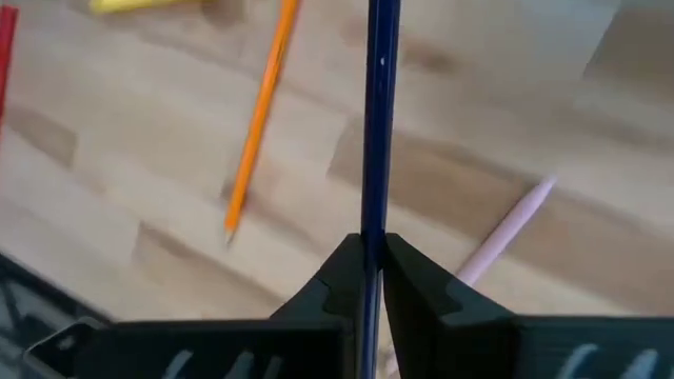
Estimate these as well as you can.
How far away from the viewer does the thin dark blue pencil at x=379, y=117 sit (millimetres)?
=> 91 mm
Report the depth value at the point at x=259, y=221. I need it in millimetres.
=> 225 mm
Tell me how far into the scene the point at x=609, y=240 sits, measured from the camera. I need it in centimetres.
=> 17.6 cm
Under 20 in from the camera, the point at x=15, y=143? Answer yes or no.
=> Yes
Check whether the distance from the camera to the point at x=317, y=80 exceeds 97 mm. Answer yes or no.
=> Yes
